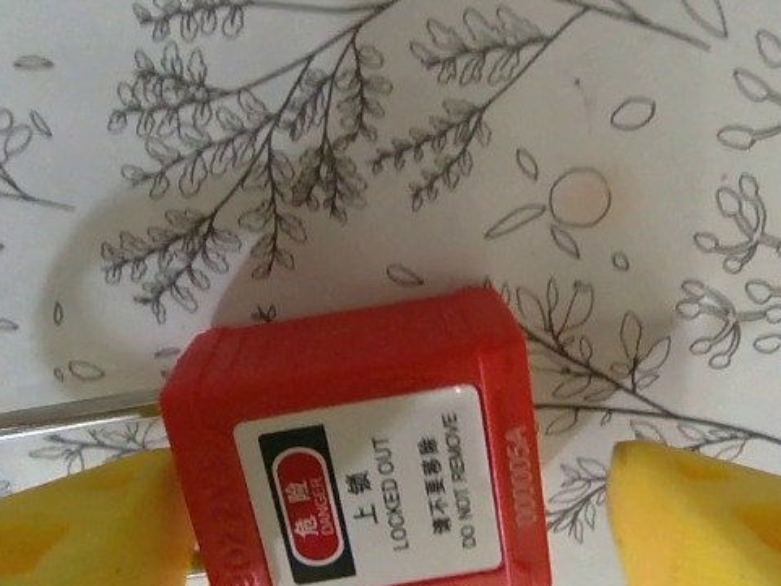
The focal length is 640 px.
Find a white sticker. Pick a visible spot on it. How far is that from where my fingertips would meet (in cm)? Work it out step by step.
Where the fingertips would meet: pixel (404, 474), depth: about 9.3 cm
White sticker: pixel (375, 486), depth: about 8.0 cm
Forward = object depth - fingertip depth = 8.0 - 9.3 = -1.3 cm
Right of the fingertips: about -0.4 cm
Down from the fingertips: about -0.4 cm
Total distance = sqrt(forward^2 + right^2 + down^2) = sqrt((-1.3)^2 + (-0.4)^2 + (-0.4)^2) = 1.4 cm
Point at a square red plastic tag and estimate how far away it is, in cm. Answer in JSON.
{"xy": [359, 380], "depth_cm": 7.7}
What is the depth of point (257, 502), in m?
0.079
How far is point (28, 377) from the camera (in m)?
0.095
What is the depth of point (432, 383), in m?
0.077
